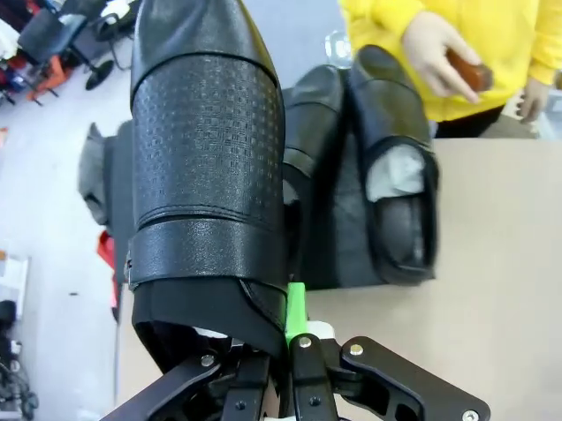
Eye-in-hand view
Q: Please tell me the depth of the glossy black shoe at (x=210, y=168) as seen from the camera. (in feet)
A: 0.3 feet
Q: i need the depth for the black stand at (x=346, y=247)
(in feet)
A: 1.2 feet
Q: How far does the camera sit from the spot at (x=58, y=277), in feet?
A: 5.8 feet
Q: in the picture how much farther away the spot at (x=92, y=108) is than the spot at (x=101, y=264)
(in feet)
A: 1.9 feet
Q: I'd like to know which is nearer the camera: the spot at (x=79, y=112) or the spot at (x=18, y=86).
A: the spot at (x=79, y=112)
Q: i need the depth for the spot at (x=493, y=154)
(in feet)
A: 1.3 feet
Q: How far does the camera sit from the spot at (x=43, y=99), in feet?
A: 9.0 feet
